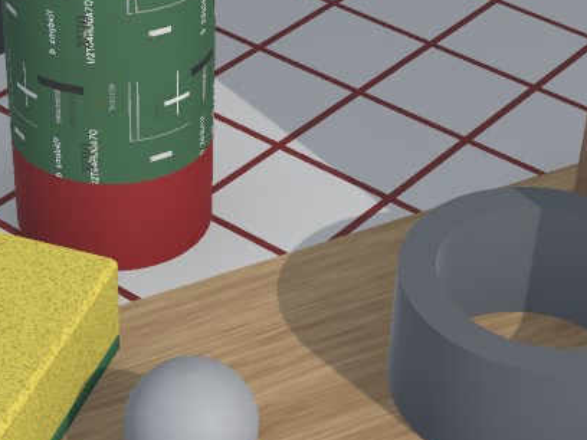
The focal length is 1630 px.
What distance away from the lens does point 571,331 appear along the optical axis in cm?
59.4

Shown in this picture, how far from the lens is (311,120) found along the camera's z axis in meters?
0.701

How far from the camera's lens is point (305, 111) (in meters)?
0.706

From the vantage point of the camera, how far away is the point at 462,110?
0.712 m

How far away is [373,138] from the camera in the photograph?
69.1 centimetres

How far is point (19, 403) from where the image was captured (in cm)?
49.5

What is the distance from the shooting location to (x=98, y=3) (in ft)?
1.782

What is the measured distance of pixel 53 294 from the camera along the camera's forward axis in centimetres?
53.6

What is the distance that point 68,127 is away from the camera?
575 mm
